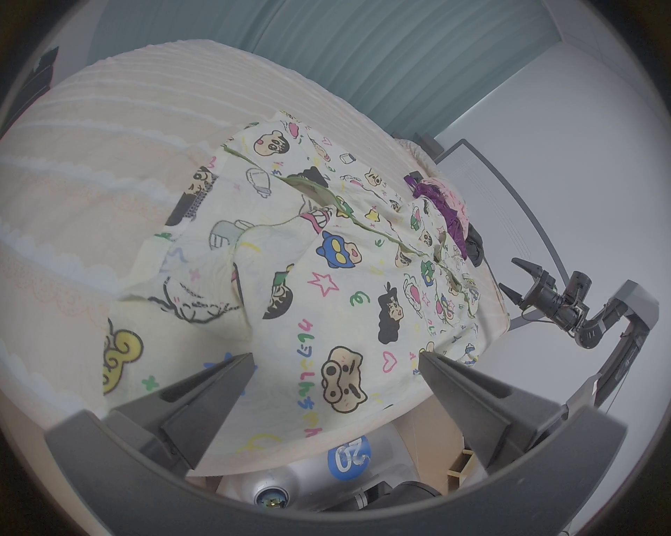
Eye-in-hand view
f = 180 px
Calculate the distance from pixel column 335, row 127 to pixel column 425, row 311. Answer in centimetres.
50.6 cm

At what distance from the camera does pixel column 425, row 311 appear, in centimetres?
23.6 cm

From the camera, how far is pixel column 305, row 332, in centimetres?
11.9 cm

From where this photo was taken, how far away is pixel column 276, row 177, in centimetres?
17.7 cm

How much extra distance from the camera does pixel column 416, row 185 have compared with pixel column 353, row 221, in centimetres?
36.0 cm

Figure out whether pixel column 335, row 127 or pixel column 345, row 355 is nearer the camera.
pixel column 345, row 355

